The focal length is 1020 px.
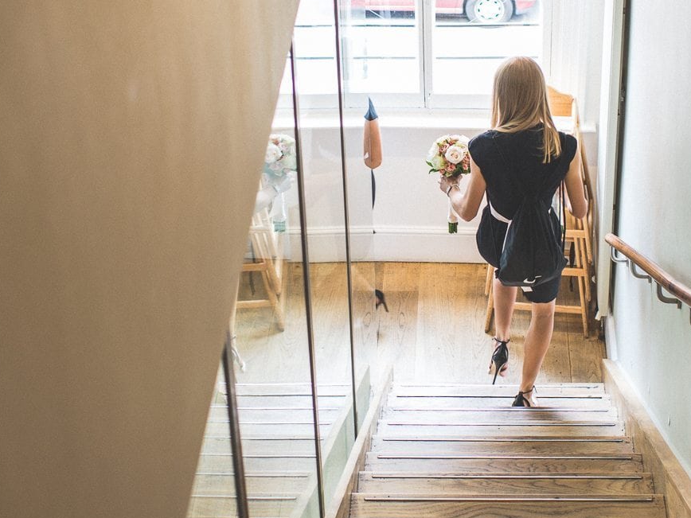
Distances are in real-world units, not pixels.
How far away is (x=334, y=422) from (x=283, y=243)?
49.7 inches

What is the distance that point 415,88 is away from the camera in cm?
803

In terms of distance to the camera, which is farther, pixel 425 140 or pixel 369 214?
pixel 425 140

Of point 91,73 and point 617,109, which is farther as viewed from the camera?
point 617,109

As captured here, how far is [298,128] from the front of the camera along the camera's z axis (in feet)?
11.4

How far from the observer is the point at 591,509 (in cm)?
419

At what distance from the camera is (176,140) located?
69.4 inches

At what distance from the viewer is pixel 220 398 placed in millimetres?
2347

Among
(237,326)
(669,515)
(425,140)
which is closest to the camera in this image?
(237,326)

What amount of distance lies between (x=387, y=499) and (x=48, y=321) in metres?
3.26

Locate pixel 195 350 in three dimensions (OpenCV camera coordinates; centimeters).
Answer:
(-28, 17, 191)

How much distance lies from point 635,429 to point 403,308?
282cm

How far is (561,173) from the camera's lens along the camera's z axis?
480 centimetres

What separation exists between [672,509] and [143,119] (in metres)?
3.23

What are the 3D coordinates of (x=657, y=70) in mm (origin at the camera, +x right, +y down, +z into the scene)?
(1471, -890, 4705)

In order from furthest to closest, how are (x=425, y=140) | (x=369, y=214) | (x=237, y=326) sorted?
(x=425, y=140) → (x=369, y=214) → (x=237, y=326)

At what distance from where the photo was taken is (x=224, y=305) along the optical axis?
82.3 inches

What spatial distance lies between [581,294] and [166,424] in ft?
18.8

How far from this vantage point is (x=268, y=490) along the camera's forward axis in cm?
297

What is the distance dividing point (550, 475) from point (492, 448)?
0.46 metres

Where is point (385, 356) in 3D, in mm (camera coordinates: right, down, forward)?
(266, 630, 6716)

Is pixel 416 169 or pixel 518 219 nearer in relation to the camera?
pixel 518 219

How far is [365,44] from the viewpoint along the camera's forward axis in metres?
7.81
